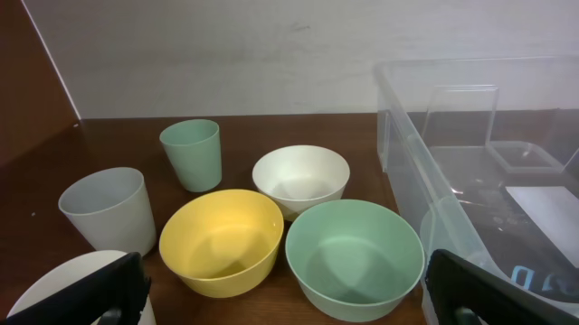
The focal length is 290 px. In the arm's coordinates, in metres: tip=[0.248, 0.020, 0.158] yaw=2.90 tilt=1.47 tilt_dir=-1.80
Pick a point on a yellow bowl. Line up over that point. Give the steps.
Yellow bowl: pixel (222, 231)
Going straight down, the gripper lands: below the picture
Error right in the picture ≈ -0.082 m
Error up in the picture ≈ 0.164 m
Picture right, in the arm's axes = (cos(yaw), sin(yaw)) = (cos(2.90), sin(2.90)) = (-0.971, 0.239)
Picture up, in the arm's axes = (-sin(yaw), cos(yaw)) = (-0.239, -0.971)
Move = error right × picture right + error up × picture up = -0.082 × (-0.971, 0.239) + 0.164 × (-0.239, -0.971) = (0.040, -0.179) m
Target = tip + move = (0.248, 0.020) + (0.040, -0.179) = (0.288, -0.159) m
Length of the move = √(0.040² + (-0.179)²) = 0.183 m
Lined up before moving (within 0.02 m)? 0.183 ≥ 0.02, so no
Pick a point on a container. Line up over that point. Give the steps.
Container: pixel (355, 253)
Going straight down, the gripper lands: below the picture
Error right in the picture ≈ 0.059 m
Error up in the picture ≈ 0.146 m
Picture right, in the arm's axes = (cos(yaw), sin(yaw)) = (cos(2.90), sin(2.90)) = (-0.971, 0.239)
Picture up, in the arm's axes = (-sin(yaw), cos(yaw)) = (-0.239, -0.971)
Move = error right × picture right + error up × picture up = 0.059 × (-0.971, 0.239) + 0.146 × (-0.239, -0.971) = (-0.092, -0.128) m
Target = tip + move = (0.248, 0.020) + (-0.092, -0.128) = (0.156, -0.108) m
Length of the move = √((-0.092)² + (-0.128)²) = 0.158 m
Lined up before moving (within 0.02 m)? 0.158 ≥ 0.02, so no
